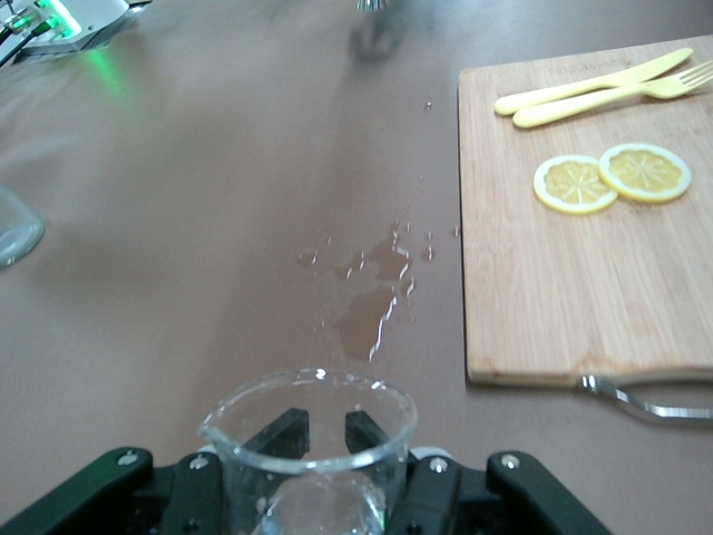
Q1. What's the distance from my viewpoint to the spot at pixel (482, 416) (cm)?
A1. 24.9 cm.

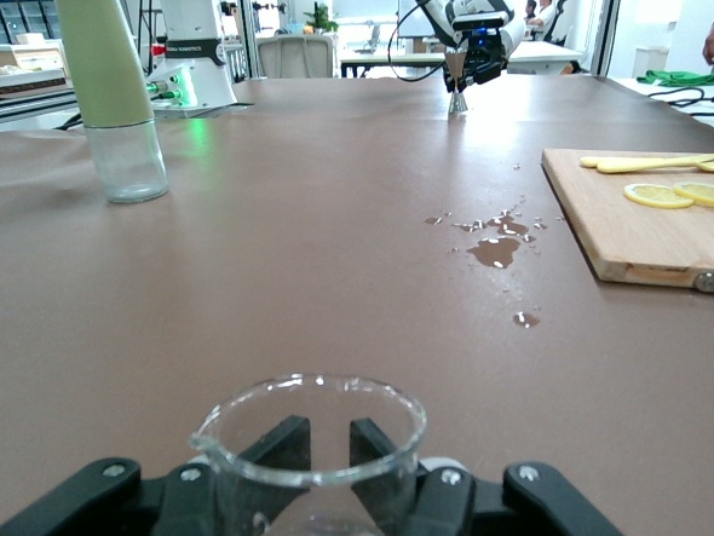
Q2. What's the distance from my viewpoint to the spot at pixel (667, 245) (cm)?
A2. 34.1 cm.

